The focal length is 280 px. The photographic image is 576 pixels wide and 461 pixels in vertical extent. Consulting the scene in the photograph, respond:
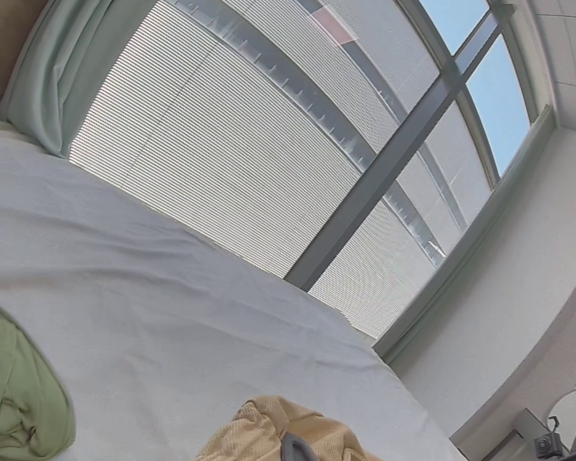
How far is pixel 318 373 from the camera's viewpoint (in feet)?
2.091

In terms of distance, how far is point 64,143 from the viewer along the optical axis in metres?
0.809

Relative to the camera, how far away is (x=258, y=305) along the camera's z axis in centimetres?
81.1

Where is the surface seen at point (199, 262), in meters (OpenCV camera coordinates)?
(-0.269, 0.092, 0.810)

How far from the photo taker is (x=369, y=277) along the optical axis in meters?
1.737

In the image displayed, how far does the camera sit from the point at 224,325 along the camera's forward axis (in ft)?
1.818

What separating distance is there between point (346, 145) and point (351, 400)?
124.8cm

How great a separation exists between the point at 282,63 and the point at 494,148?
5.962 feet

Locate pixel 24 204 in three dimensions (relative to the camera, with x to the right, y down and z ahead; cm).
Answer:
(-50.1, -8.0, 40.5)

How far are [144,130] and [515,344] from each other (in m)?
2.418

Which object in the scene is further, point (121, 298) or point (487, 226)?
point (487, 226)

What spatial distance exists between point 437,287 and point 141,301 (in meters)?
2.007

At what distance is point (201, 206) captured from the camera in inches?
48.14

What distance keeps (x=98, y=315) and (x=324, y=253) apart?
4.233ft

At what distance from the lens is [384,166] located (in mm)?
1534

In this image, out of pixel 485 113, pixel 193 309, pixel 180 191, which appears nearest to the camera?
pixel 193 309

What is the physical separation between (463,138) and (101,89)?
81.94 inches

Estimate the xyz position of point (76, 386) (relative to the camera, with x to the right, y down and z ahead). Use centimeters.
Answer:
(-22.1, 15.1, 20.7)

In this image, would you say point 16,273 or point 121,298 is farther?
point 121,298

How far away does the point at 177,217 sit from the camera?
118.4 cm

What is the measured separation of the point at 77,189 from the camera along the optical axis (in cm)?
65.6

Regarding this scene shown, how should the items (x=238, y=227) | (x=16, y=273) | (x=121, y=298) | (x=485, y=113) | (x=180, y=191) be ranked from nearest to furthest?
1. (x=16, y=273)
2. (x=121, y=298)
3. (x=180, y=191)
4. (x=238, y=227)
5. (x=485, y=113)

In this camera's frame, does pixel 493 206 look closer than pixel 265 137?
No
